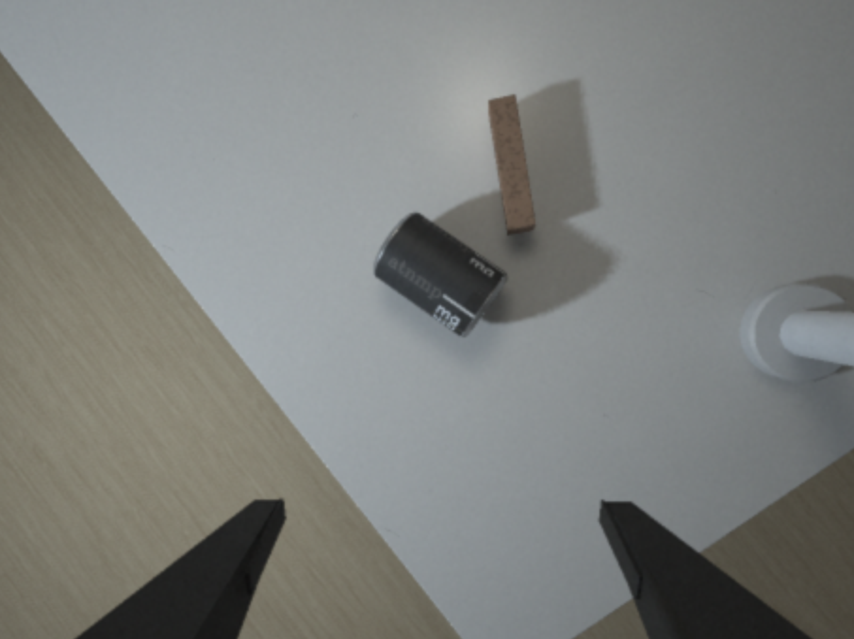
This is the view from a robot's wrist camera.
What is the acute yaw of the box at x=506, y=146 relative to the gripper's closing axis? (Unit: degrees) 81
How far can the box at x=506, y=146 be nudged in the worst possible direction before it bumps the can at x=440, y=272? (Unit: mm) 33
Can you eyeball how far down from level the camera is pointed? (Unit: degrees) 82
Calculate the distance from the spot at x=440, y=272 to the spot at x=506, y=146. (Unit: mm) 135
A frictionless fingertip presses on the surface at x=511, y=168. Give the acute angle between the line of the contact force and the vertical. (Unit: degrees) 0
